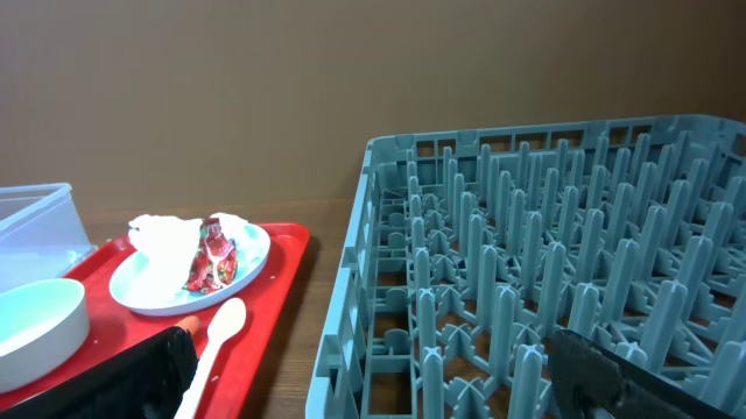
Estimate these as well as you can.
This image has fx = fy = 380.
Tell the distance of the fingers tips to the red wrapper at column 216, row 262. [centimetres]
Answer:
40.0 centimetres.
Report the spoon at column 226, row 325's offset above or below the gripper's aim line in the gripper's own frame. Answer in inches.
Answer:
The up/down offset of the spoon at column 226, row 325 from the tool axis, in the gripper frame, is 7.2 inches down.
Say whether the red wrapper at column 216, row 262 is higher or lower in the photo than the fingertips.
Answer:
In the photo, the red wrapper at column 216, row 262 appears higher than the fingertips.
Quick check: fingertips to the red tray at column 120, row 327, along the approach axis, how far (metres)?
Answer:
0.228 metres.
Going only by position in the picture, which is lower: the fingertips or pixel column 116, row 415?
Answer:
Pixel column 116, row 415 is lower in the picture.
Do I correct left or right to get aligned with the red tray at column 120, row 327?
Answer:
Easy: left.
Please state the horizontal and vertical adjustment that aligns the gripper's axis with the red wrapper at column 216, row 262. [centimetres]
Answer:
The gripper should go 18.5 centimetres to the left and 17.4 centimetres down.
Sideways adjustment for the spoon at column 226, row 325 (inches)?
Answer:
I'd say 5.5 inches to the left.
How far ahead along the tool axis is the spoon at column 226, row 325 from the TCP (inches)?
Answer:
Estimated 8.3 inches.
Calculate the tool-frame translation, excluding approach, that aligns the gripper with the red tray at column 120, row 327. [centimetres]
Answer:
Aligning the claw with the red tray at column 120, row 327 in the tool frame takes 25.9 centimetres to the left and 20.2 centimetres down.
